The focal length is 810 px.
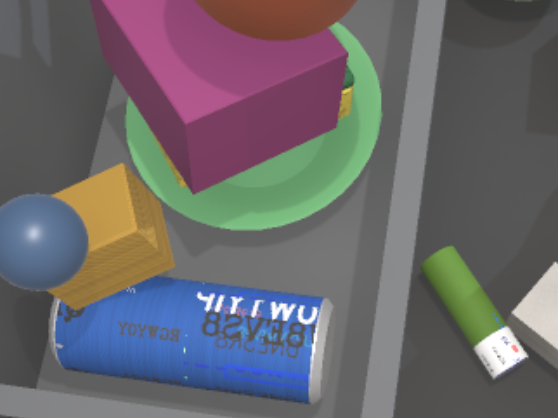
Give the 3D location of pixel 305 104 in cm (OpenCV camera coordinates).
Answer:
(1.3, -4.8, 38.0)

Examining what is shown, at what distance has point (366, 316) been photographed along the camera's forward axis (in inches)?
16.75

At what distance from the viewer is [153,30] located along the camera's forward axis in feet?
1.203

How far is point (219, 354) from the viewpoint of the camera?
377 millimetres

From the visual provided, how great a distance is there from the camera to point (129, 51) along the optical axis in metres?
0.373

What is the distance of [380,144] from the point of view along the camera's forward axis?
0.462 m

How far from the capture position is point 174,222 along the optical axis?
1.506 feet

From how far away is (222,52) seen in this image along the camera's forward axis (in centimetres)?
36.2

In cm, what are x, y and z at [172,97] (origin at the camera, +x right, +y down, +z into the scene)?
(-4.4, -4.6, 34.8)

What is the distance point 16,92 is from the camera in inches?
15.28
